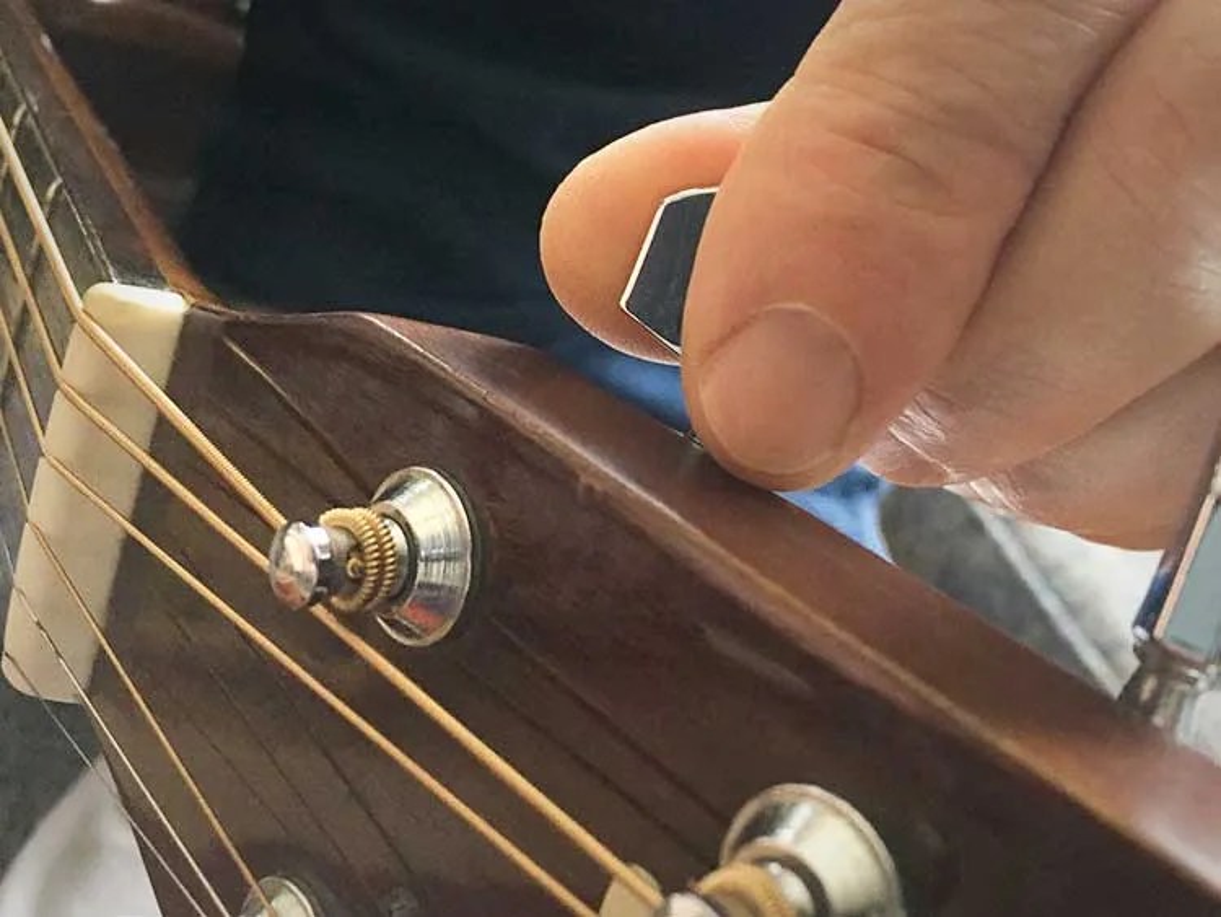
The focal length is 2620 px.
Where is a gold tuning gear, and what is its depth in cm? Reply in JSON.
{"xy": [385, 557], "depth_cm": 21.3}
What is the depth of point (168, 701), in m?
0.265
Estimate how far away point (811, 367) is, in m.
0.190
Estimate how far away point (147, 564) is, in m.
0.269
